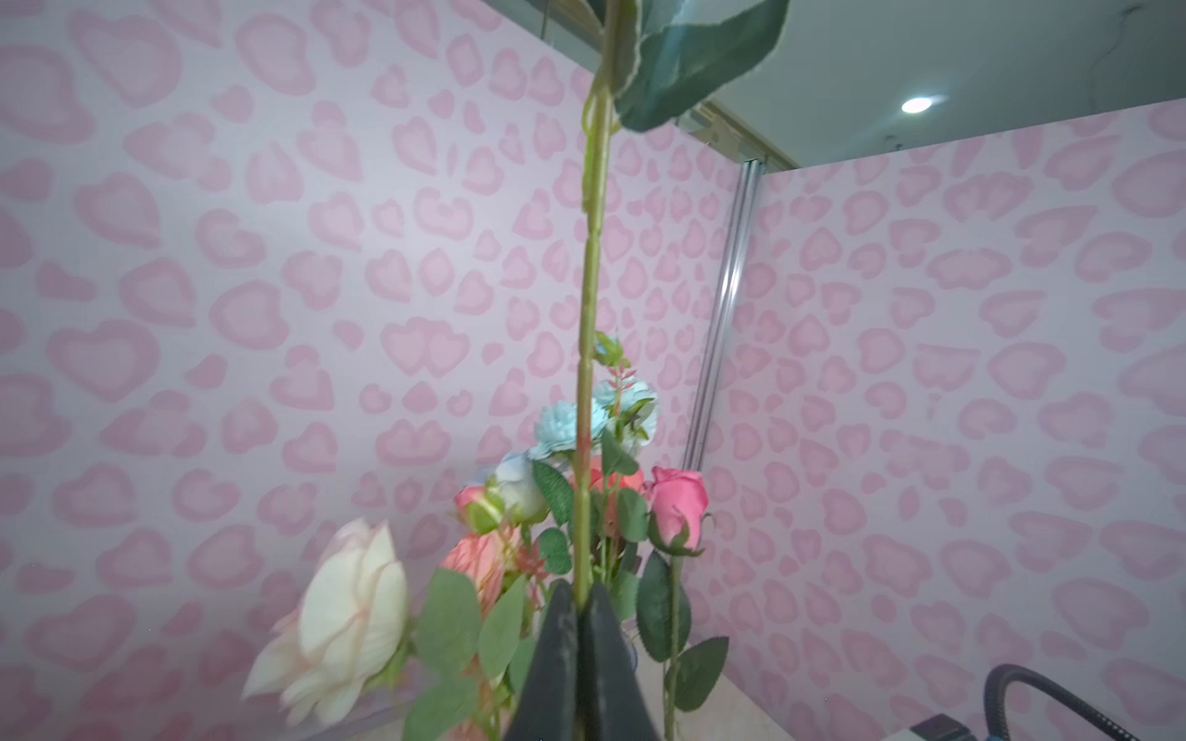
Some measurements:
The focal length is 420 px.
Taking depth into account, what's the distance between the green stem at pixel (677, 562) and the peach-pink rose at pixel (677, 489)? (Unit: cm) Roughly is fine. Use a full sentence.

The real-world distance between the green stem at pixel (677, 562) and the peach-pink rose at pixel (677, 489) is approximately 5 cm.

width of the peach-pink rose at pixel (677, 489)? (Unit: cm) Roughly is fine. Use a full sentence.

The width across the peach-pink rose at pixel (677, 489) works out to 4 cm.

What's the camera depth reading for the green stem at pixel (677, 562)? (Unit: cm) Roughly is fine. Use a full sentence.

From the lens, the green stem at pixel (677, 562) is about 30 cm away.

